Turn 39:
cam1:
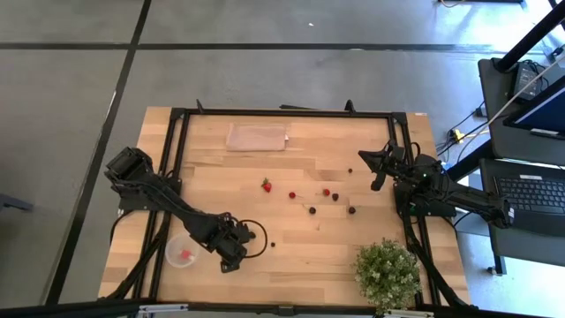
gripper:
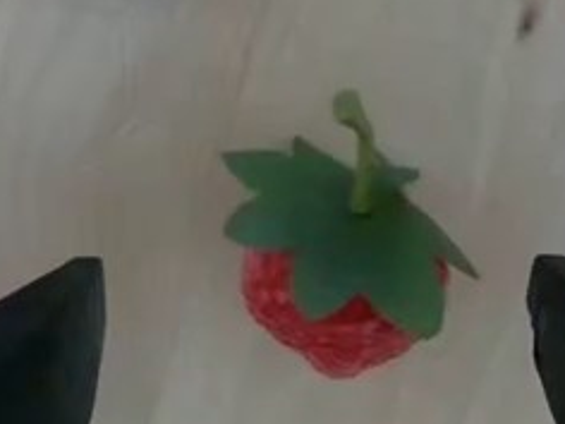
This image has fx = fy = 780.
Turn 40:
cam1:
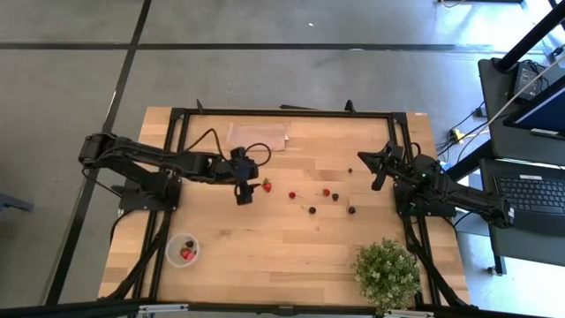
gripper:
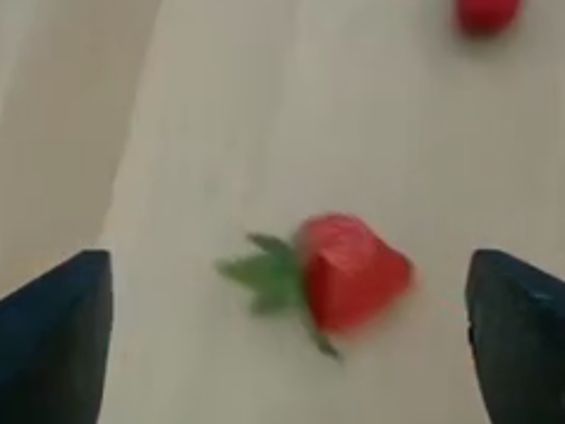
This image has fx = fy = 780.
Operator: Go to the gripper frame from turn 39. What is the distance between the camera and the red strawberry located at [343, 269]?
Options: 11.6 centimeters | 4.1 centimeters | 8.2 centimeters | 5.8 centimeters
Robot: 11.6 centimeters
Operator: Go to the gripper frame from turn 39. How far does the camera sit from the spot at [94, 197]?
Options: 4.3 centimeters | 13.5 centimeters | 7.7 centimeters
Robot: 13.5 centimeters
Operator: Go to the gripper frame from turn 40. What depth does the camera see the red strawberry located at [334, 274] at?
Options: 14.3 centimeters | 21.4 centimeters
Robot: 21.4 centimeters
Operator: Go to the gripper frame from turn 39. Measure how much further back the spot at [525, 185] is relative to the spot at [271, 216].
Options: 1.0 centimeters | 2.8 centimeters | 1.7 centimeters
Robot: 2.8 centimeters
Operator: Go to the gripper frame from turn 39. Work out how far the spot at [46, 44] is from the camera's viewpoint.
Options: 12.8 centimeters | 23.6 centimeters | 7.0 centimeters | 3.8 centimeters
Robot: 12.8 centimeters
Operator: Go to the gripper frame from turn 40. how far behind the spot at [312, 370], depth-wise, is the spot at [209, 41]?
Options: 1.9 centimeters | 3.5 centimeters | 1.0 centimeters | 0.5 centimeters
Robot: 3.5 centimeters
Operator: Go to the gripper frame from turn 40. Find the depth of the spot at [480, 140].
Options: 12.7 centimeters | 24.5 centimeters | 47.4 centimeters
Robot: 24.5 centimeters
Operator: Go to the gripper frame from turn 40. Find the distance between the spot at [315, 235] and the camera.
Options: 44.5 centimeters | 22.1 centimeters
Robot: 22.1 centimeters
